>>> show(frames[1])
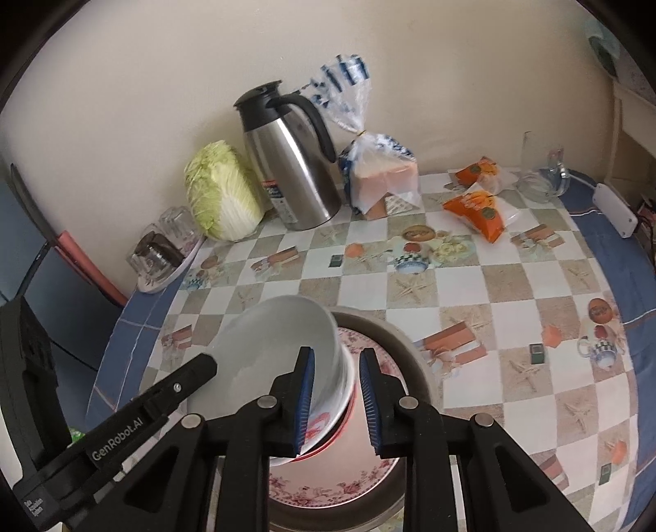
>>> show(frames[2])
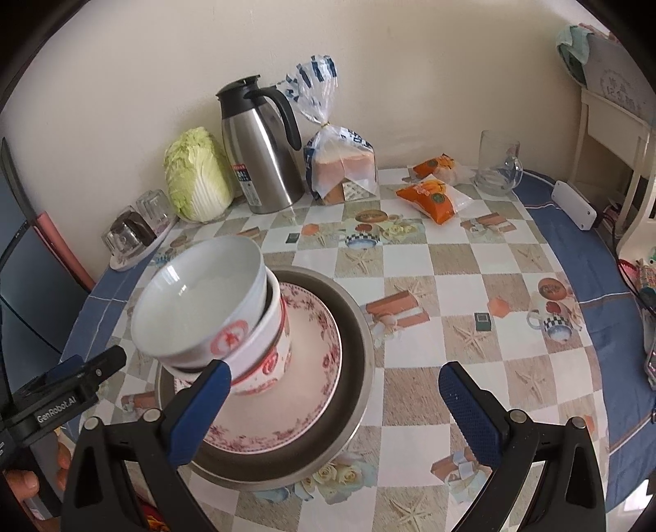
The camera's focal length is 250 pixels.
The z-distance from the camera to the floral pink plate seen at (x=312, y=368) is 23.1 cm.
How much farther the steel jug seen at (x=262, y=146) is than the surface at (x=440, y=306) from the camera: 11.1 cm.
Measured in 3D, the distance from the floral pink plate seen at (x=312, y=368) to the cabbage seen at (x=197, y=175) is 42.8 cm.
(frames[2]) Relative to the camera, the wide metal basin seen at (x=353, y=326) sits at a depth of 21.9 cm.
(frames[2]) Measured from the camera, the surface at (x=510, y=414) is 6.1 cm away.
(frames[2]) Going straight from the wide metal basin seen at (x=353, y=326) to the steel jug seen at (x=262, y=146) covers 36.6 cm.
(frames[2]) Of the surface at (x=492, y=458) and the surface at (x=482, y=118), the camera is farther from the surface at (x=482, y=118).
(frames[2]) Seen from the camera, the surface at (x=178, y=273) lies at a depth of 18.6 cm.
